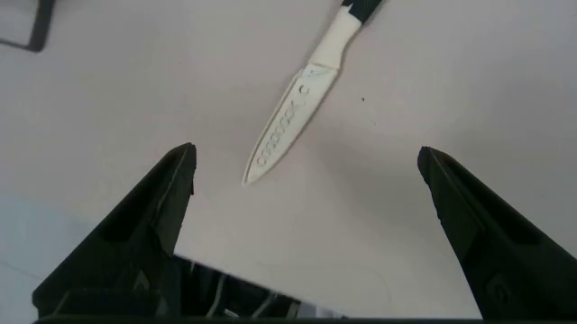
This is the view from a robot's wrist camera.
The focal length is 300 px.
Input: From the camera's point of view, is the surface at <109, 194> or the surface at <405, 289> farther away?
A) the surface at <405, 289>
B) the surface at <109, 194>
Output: B) the surface at <109, 194>
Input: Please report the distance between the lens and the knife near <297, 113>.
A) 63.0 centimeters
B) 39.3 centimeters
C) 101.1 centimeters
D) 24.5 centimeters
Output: D) 24.5 centimeters
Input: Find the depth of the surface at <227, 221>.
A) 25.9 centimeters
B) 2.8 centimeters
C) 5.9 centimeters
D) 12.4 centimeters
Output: A) 25.9 centimeters
